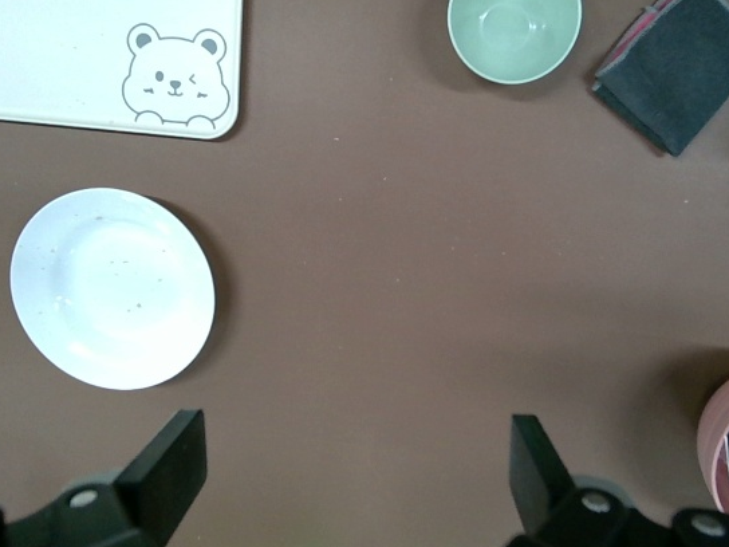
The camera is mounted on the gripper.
Ignoring the half of the frame that the part of the cutting board at <102, 19> is missing from, which half remains to look at, right or left? Answer: left
Suppose the image is cut in two down the middle and only the right piece is saved. Is the white plate at <111, 275> in the saved piece? Answer: no
Pushed sideways the long way to the frame's border, which border does the white plate at <111, 275> hit, left or right? Answer: right
